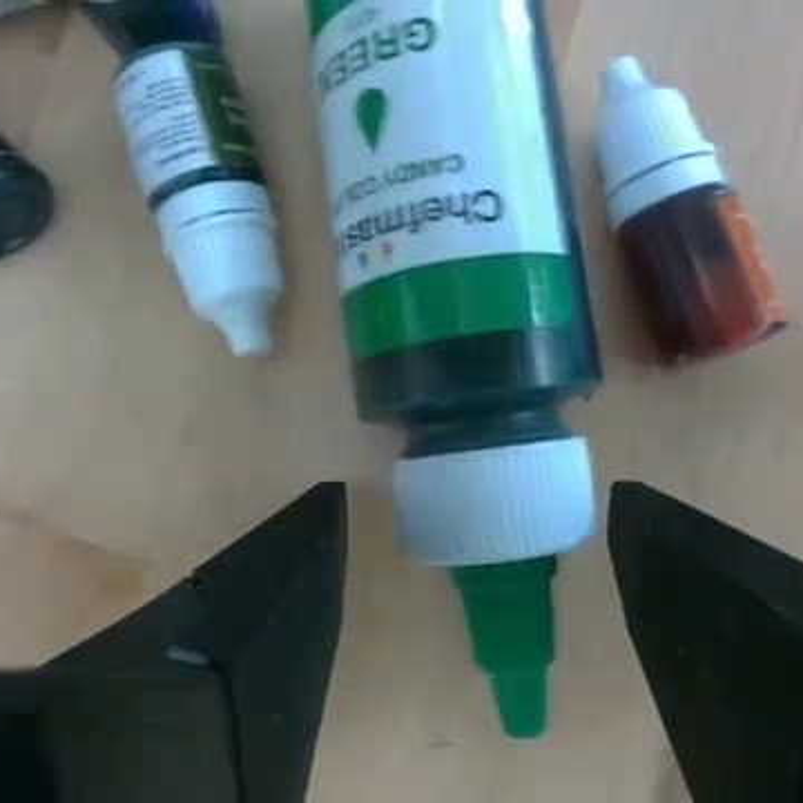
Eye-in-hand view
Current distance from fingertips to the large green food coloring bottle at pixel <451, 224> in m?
0.05 meters
